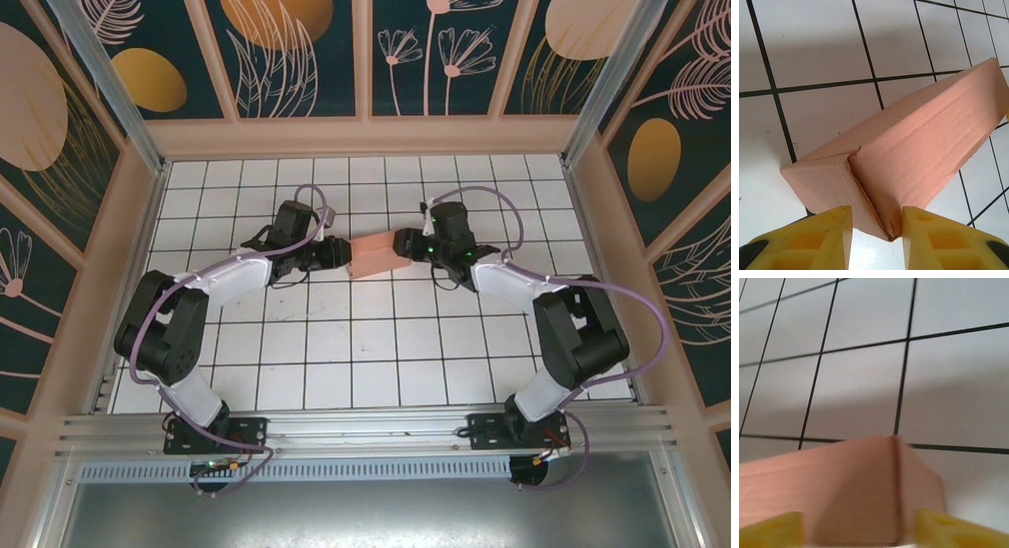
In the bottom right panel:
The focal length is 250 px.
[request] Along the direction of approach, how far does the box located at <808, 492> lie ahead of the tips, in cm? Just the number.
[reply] 1.7
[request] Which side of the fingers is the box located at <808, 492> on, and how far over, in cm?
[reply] 2.1 to the left
